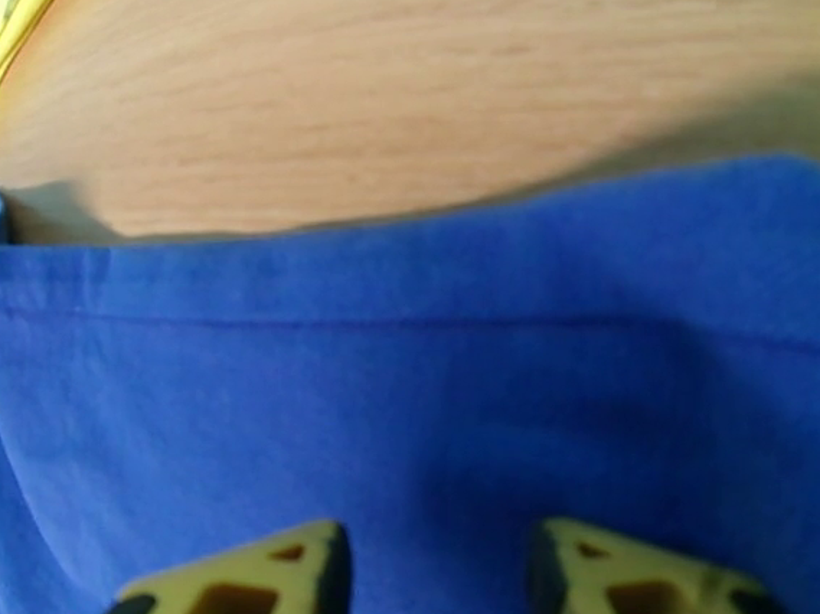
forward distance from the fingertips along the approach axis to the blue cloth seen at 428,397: 1.0 in
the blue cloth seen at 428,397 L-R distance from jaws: Left: 0.2 in
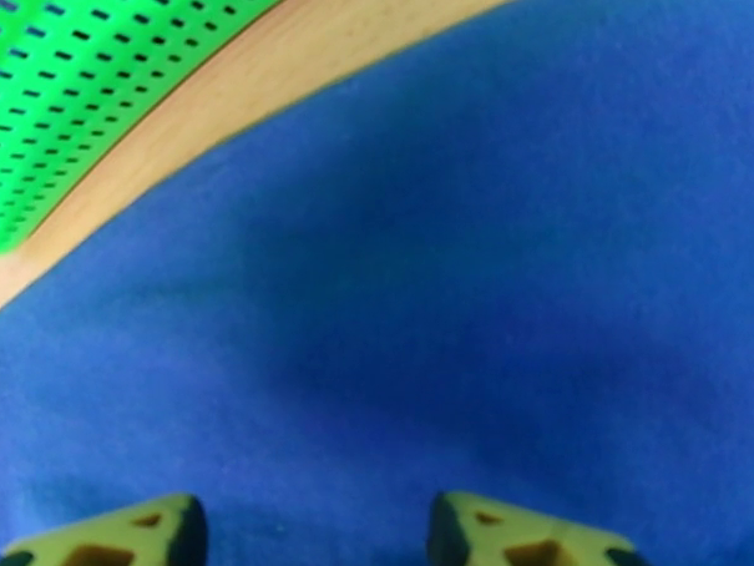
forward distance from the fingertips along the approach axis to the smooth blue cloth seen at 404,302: 1.7 in
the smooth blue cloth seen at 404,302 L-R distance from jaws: Right: 0.7 in
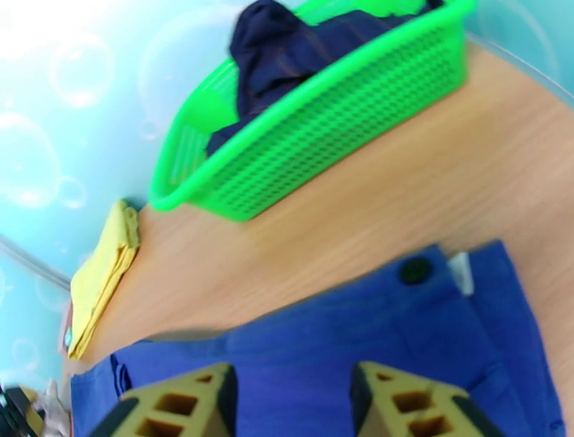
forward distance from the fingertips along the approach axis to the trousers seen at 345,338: 2.6 in
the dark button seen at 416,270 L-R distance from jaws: Right: 2.7 in
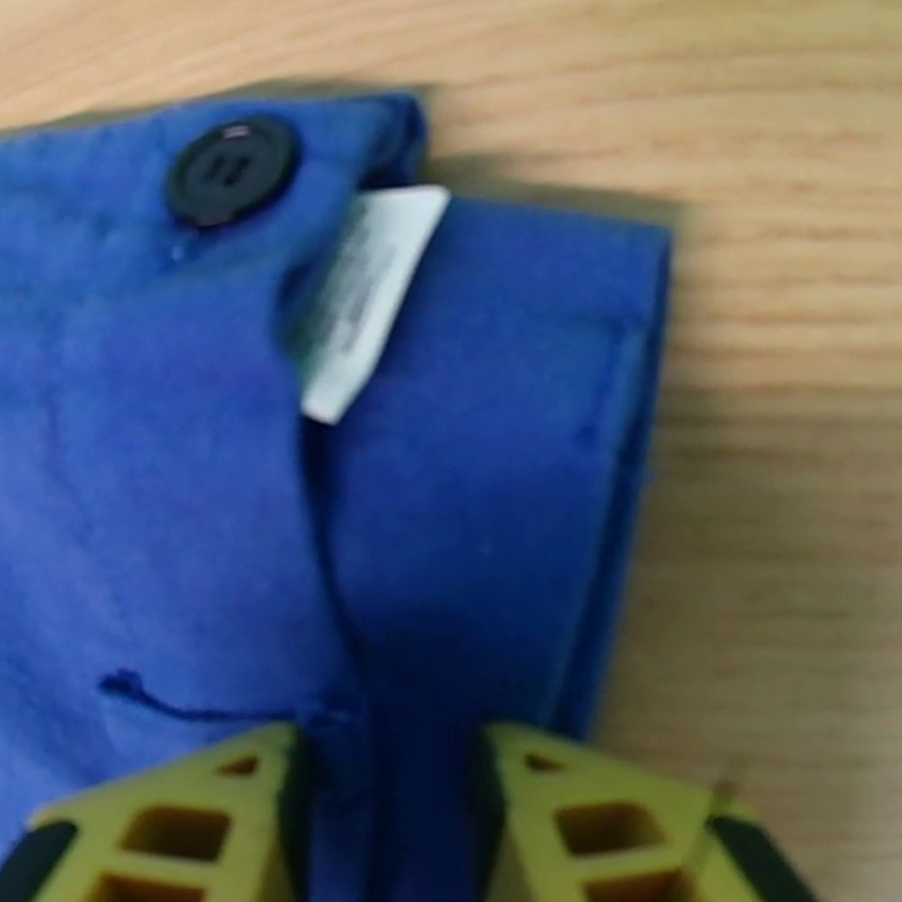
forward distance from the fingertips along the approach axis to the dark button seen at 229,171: 1.9 in
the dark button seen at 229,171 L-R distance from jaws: Left: 1.0 in
